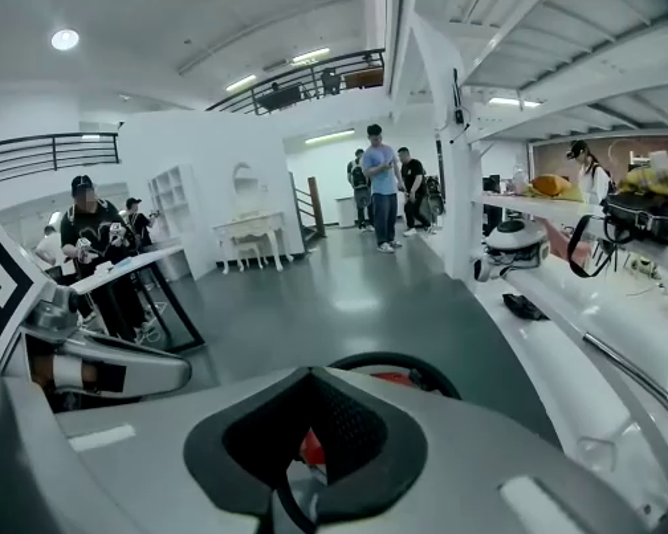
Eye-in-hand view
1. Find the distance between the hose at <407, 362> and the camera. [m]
0.48 m
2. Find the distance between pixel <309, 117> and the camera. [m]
3.49 m
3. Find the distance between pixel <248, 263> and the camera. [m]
3.05 m
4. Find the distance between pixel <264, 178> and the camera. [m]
2.67 m
